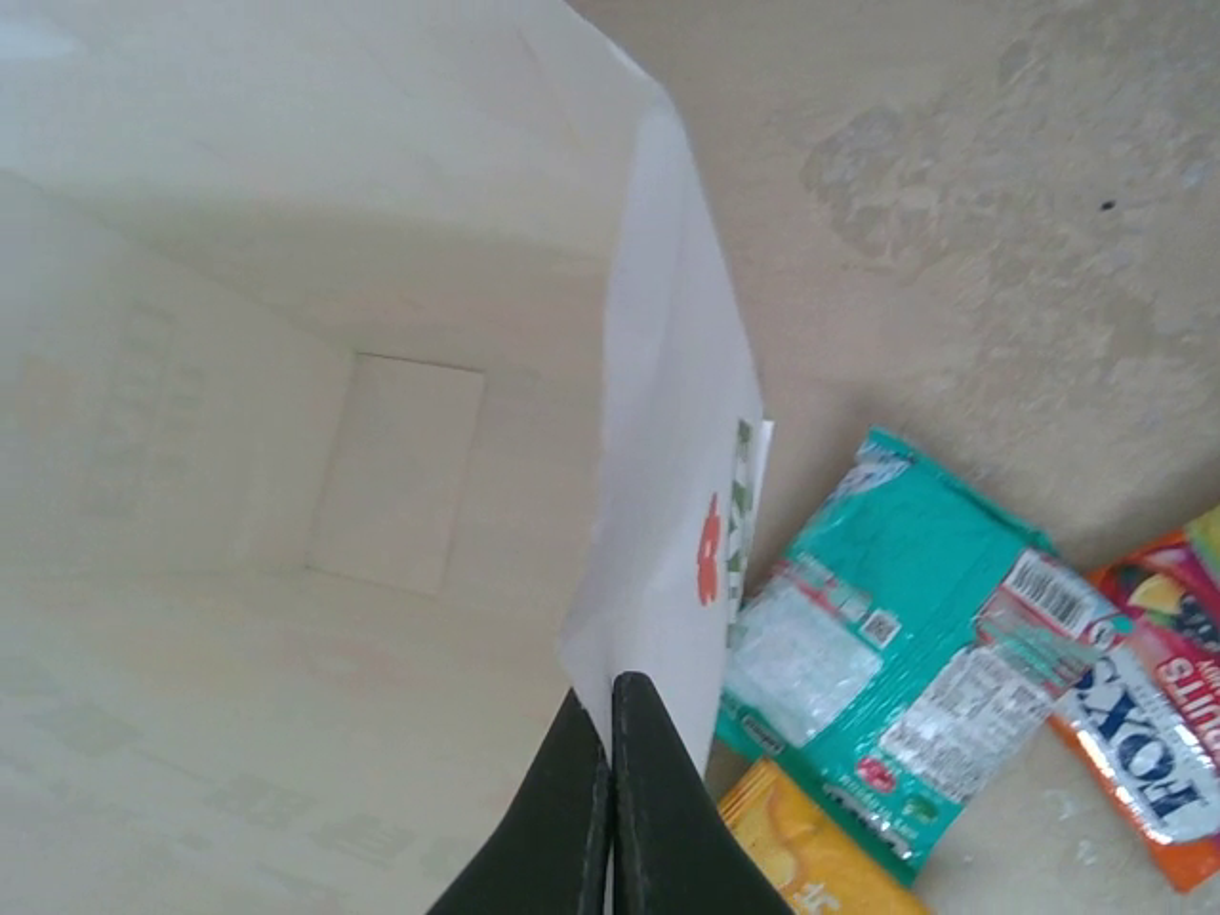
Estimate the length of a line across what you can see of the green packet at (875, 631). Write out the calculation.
True size ≈ 12.0 cm
Opposite edges: (783, 558), (1019, 745)
Size in pixels = sqrt((1019 - 783)^2 + (745 - 558)^2) = 301 px
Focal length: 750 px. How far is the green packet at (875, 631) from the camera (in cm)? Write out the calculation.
Depth = focal length * true size / size in pixels = 750 * 12.0 / 301 = 29.9 cm
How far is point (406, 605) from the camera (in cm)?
35.4
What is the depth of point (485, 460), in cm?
36.6
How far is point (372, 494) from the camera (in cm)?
37.5
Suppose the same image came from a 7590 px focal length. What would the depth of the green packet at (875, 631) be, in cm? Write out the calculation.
Depth = focal length * true size / size in pixels = 7590 * 12.0 / 301 = 302.6 cm
